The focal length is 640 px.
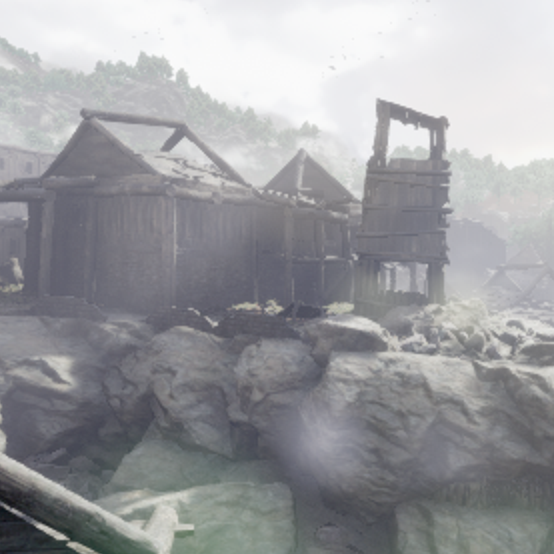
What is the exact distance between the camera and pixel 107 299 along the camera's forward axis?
101 feet

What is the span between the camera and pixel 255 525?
15.9 metres

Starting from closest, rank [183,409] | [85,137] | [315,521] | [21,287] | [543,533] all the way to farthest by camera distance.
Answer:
[543,533]
[315,521]
[183,409]
[85,137]
[21,287]

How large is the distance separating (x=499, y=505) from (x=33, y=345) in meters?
17.2

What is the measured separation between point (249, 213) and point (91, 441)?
43.1 feet

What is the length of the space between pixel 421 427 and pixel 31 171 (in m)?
51.6

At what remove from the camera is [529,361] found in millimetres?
17591

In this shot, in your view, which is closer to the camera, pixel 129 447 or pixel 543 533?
pixel 543 533

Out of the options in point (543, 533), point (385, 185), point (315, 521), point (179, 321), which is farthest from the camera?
point (385, 185)

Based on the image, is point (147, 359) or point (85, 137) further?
point (85, 137)

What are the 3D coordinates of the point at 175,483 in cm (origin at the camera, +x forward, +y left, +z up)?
(1945, 295, -625)

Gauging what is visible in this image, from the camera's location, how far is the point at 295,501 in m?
17.2

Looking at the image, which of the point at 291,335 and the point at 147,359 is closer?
the point at 291,335

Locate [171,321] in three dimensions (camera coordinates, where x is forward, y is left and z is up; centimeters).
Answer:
(2540, 378, -183)

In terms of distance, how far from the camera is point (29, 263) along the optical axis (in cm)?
3439

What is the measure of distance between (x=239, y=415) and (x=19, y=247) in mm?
27583

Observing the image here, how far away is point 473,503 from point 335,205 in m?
19.5

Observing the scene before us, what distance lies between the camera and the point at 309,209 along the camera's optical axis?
104 ft

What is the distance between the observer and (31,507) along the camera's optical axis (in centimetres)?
735

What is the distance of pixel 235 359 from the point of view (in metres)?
22.7

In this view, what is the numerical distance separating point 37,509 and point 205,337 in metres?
16.8

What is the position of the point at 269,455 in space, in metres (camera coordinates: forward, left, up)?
(18.96, 0.18, -5.37)

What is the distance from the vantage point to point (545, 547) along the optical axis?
14089 millimetres
